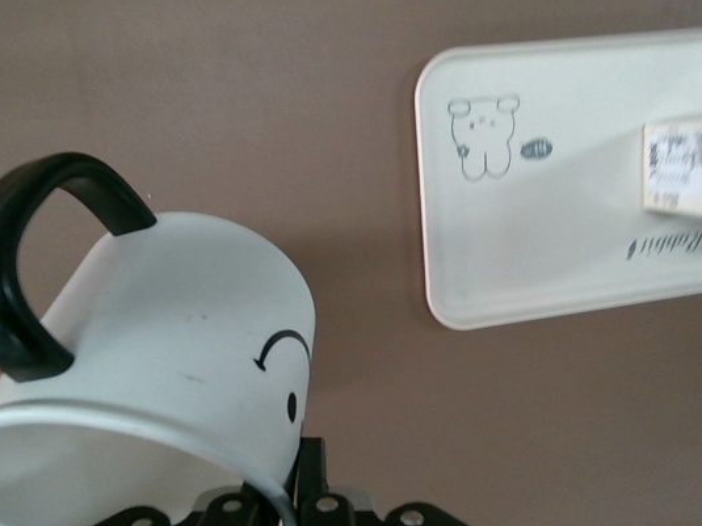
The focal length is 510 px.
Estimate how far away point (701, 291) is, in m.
0.459
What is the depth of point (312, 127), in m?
0.380
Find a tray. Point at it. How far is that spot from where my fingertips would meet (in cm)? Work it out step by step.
Where the fingertips would meet: at (292, 465), depth ≈ 16.4 cm
Tray: at (537, 228), depth ≈ 42.4 cm
Forward = object depth − fingertip depth = 42.4 − 16.4 = 26.0 cm
Right of the fingertips ≈ 18.8 cm
Down from the fingertips ≈ -9.9 cm
Total distance = √(forward² + right² + down²) = √(26.0² + 18.8² + (-9.9)²) = 33.6 cm
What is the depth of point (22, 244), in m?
0.367
